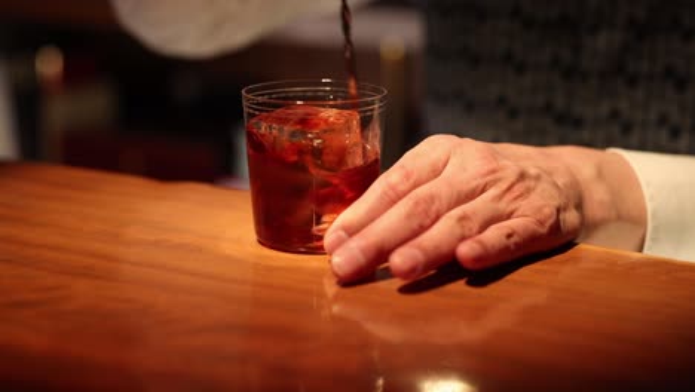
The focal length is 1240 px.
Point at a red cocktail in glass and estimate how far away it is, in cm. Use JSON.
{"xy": [309, 156], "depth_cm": 70.9}
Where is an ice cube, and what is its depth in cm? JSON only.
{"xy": [312, 135], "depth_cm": 71.0}
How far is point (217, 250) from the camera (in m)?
0.73
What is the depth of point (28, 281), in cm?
67.6
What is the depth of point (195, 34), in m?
1.04
